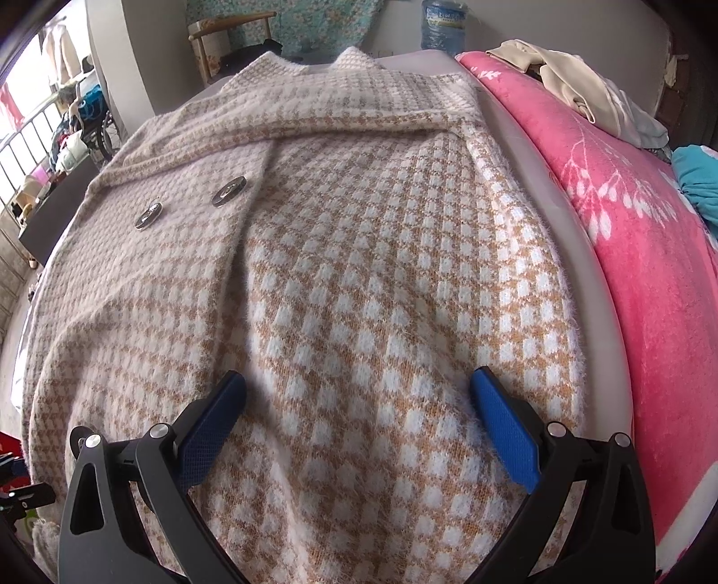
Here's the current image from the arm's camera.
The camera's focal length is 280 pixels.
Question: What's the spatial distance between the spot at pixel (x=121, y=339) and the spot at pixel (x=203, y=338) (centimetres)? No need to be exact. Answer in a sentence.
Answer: The actual distance between the spot at pixel (x=121, y=339) and the spot at pixel (x=203, y=338) is close to 6 cm.

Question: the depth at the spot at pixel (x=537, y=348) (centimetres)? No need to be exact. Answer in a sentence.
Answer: The distance from the camera to the spot at pixel (x=537, y=348) is 10 cm.

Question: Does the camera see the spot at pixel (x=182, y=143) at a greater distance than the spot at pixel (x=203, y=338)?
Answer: yes

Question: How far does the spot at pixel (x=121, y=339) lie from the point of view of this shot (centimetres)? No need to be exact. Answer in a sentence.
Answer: From the lens, the spot at pixel (x=121, y=339) is about 11 cm away.

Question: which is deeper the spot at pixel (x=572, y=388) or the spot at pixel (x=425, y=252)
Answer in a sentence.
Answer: Comparing how far the spot at pixel (x=572, y=388) and the spot at pixel (x=425, y=252) are from the camera, the farther is the spot at pixel (x=425, y=252).

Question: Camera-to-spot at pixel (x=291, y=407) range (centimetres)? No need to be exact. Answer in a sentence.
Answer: In camera coordinates, the spot at pixel (x=291, y=407) has a depth of 9 cm.

